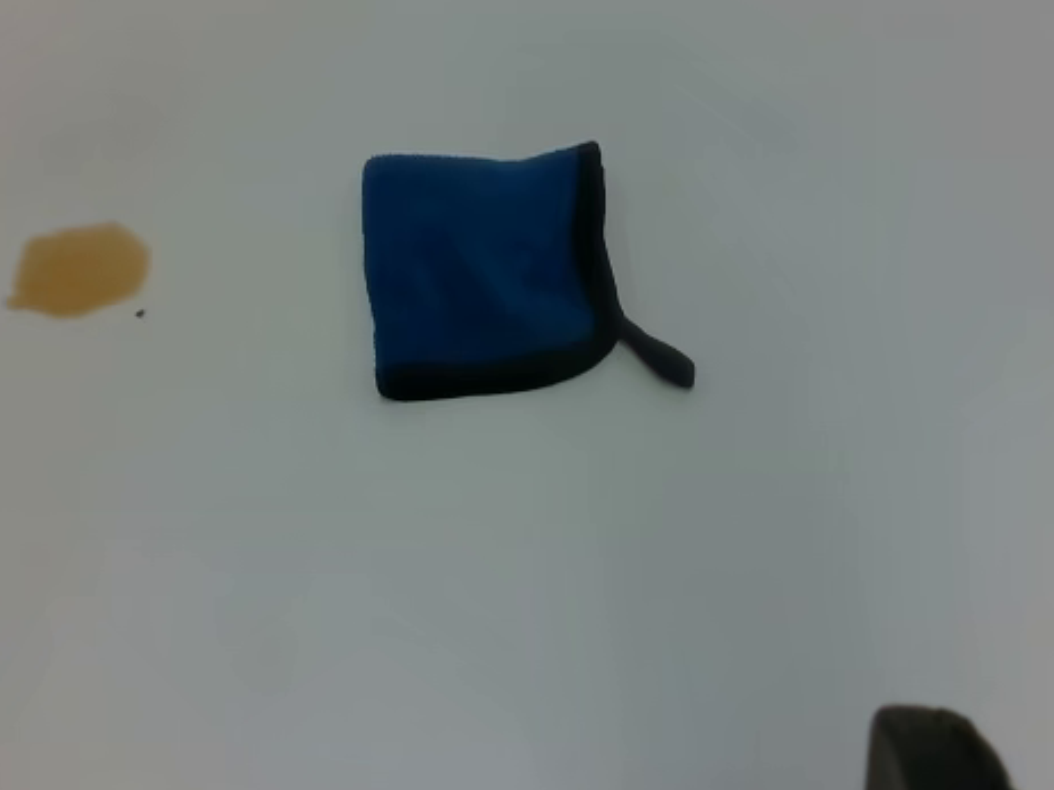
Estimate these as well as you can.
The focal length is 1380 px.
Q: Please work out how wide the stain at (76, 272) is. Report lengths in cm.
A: 5.8
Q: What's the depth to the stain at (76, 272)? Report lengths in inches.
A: 23.9
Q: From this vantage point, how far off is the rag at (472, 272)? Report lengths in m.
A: 0.583
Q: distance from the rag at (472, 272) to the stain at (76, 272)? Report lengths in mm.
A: 175
